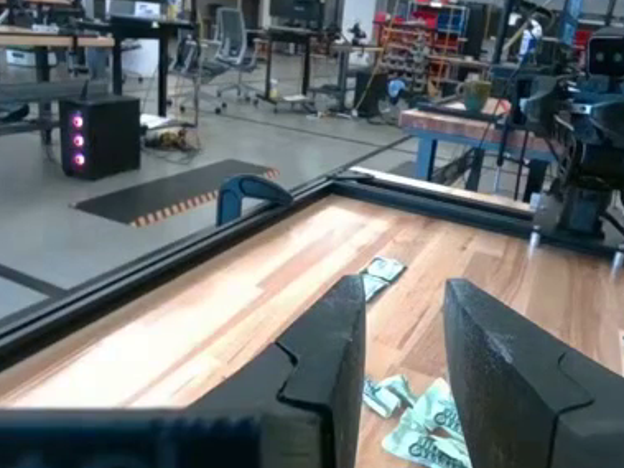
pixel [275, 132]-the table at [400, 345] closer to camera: The table at [400, 345].
